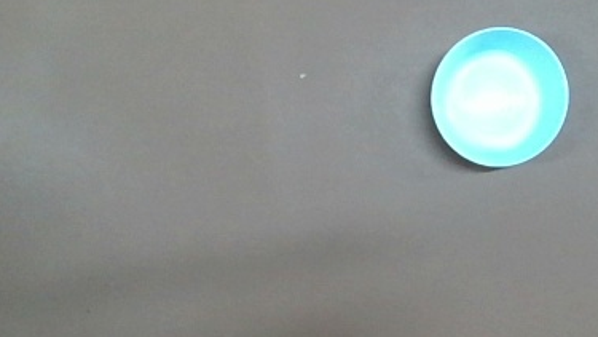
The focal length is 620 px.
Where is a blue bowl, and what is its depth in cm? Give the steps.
Pixel: (499, 98)
Edges: (429, 98), (570, 98)
Size in the image = 570 - 429 = 141 px
Physical size ≈ 12.3 cm
Distance = focal length × physical size / size in the image = 620 × 12.3 / 141 = 54.1 cm
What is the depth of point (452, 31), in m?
0.568
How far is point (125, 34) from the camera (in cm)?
57.4
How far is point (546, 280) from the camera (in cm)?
59.3
